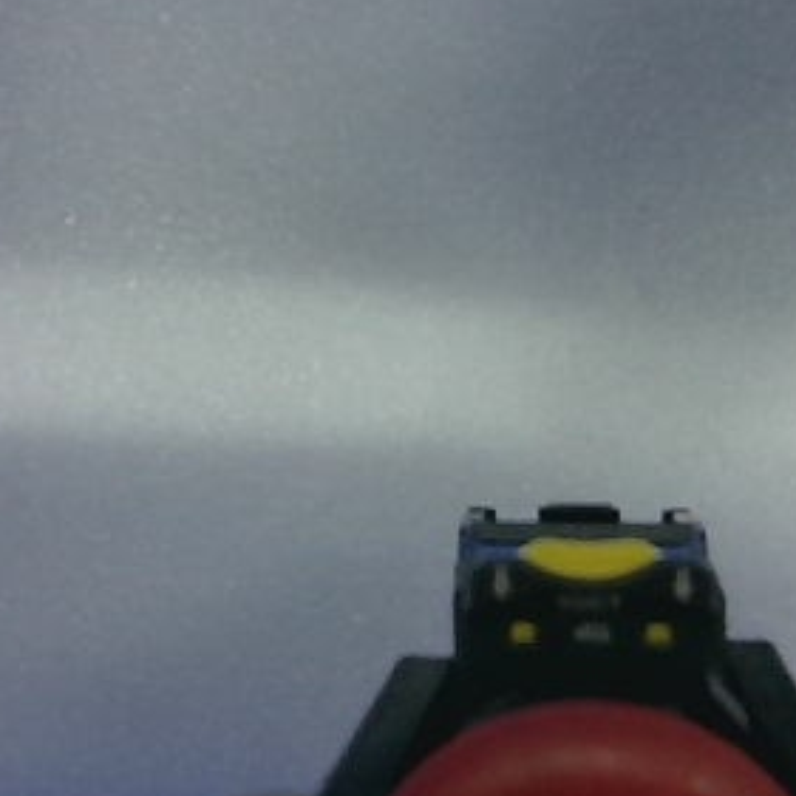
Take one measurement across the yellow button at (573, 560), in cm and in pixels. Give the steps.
True span ~ 1.5 cm
Edge pixels: (525, 560), (655, 560)
Apparent span = 655 - 525 = 130 px
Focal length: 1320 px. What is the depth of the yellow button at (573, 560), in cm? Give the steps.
Depth = focal length * true span / apparent span = 1320 * 1.5 / 130 = 15.2 cm
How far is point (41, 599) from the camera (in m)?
0.195
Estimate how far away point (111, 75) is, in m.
0.181
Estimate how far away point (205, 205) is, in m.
0.185
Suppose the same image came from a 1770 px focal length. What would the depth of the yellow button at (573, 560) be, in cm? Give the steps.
Depth = focal length * true span / apparent span = 1770 * 1.5 / 130 = 20.4 cm
